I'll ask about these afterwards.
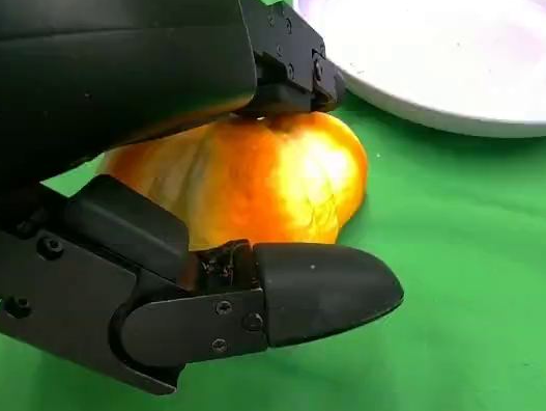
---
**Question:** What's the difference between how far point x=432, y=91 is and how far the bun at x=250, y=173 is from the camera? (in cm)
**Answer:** 8.8 centimetres

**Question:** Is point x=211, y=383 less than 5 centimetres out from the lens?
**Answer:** nope

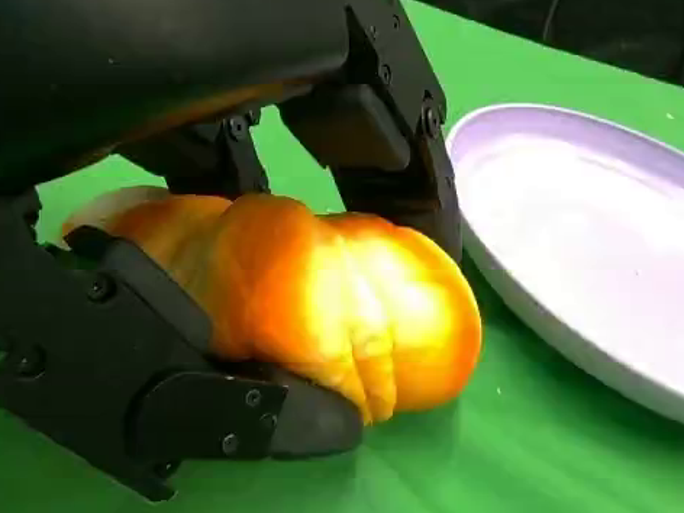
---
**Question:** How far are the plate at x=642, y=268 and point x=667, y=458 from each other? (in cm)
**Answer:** 9.7 centimetres

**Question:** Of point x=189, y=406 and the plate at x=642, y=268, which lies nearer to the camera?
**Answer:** point x=189, y=406

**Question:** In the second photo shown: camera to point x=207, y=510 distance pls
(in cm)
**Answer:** 12.8 centimetres

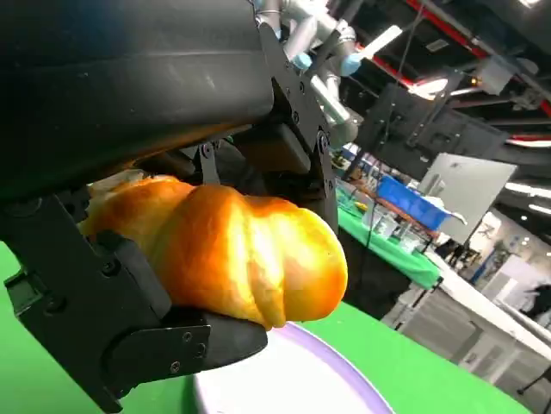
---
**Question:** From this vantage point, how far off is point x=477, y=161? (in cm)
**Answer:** 144.4 centimetres

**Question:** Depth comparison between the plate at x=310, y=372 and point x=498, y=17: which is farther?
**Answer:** point x=498, y=17

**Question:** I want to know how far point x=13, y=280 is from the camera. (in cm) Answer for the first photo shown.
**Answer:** 7.1 centimetres

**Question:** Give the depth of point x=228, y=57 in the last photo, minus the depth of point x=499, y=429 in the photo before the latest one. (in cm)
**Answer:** -8.8 centimetres

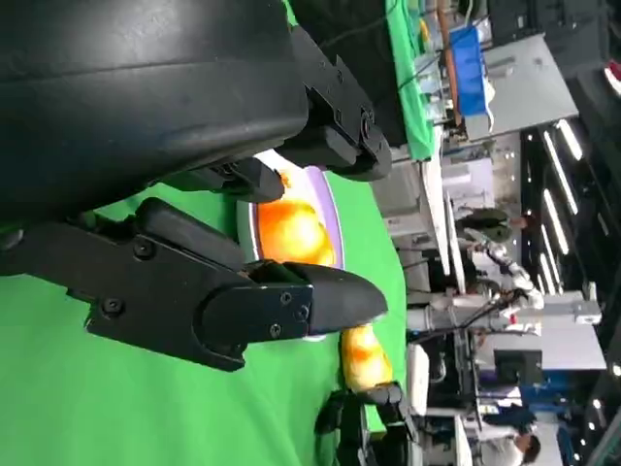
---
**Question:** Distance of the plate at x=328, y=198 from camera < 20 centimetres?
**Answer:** nope

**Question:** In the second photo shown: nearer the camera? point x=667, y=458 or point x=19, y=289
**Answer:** point x=19, y=289

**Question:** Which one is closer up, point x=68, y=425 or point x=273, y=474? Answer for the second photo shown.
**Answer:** point x=68, y=425

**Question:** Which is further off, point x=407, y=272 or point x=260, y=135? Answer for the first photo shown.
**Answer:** point x=407, y=272

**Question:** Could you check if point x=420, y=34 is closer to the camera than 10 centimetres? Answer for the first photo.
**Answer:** nope

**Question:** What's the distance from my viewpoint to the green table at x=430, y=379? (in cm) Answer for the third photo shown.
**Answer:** 47.9 centimetres

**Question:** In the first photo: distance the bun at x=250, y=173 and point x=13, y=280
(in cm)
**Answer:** 7.0 centimetres

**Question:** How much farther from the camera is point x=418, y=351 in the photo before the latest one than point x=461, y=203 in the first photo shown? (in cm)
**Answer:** 38.9 centimetres

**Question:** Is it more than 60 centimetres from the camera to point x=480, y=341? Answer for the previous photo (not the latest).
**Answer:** yep

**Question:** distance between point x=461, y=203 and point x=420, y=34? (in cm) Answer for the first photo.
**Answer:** 12.3 centimetres

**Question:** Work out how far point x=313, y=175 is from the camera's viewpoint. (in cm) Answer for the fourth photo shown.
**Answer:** 42.0 centimetres

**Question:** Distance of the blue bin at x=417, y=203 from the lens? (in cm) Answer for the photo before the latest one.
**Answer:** 108.4 centimetres

